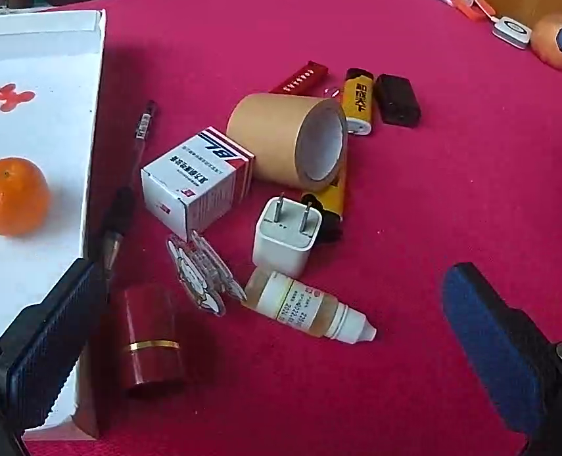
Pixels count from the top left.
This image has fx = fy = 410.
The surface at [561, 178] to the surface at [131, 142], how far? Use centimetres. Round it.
about 35cm
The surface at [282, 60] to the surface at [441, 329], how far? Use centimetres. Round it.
about 26cm
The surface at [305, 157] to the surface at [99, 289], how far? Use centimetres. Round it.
about 13cm
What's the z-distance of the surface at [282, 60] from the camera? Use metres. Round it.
about 0.33m
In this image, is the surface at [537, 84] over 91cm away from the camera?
no
